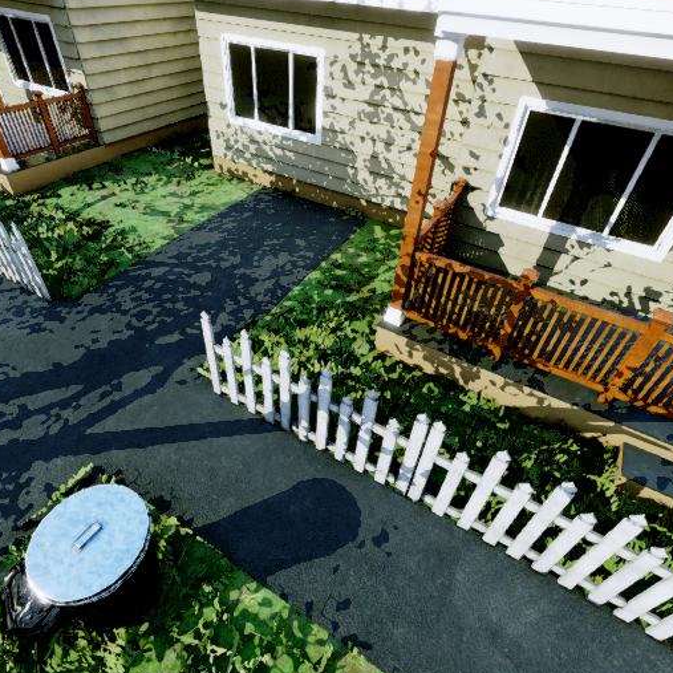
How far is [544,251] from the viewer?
17.7 feet

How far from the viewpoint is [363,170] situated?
694 centimetres

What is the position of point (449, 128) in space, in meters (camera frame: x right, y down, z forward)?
(1.59, -2.96, 5.92)

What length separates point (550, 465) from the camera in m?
4.13

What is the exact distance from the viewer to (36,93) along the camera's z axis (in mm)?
7101

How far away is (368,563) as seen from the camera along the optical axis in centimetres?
345

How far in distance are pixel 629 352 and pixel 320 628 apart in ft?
11.1

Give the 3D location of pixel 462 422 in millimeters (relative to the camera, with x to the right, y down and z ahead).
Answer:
(1291, 874, 4435)

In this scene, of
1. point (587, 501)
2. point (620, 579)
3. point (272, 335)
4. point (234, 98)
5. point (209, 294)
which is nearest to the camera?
point (620, 579)

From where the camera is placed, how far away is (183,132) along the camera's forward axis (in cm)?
1002

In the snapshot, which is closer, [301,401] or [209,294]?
[301,401]

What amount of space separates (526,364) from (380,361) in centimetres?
152

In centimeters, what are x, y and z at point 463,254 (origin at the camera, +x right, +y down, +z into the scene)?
(178, -117, 596)

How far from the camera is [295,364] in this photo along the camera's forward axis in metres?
4.75

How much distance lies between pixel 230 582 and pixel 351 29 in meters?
6.72

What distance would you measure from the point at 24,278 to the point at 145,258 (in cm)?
152

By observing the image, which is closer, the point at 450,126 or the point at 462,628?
the point at 462,628

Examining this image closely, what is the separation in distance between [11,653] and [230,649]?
4.66ft

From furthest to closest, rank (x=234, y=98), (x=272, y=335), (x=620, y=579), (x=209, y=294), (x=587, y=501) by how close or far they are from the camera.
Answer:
(x=234, y=98) > (x=209, y=294) > (x=272, y=335) > (x=587, y=501) > (x=620, y=579)

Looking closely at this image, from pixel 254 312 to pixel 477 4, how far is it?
3893mm

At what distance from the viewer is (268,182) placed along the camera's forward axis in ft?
26.4

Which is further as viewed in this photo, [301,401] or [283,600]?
[301,401]

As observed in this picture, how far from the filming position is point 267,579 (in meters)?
3.31
